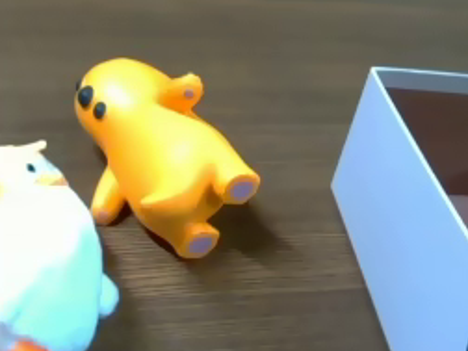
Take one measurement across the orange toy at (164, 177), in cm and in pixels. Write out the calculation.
Real span ≈ 13.0 cm
Endpoints: (97, 65), (209, 251)
Span in pixels = √((209 − 97)² + (251 − 65)²) = 217 px
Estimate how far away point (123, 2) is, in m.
0.595
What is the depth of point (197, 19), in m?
0.583
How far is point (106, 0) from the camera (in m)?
0.595
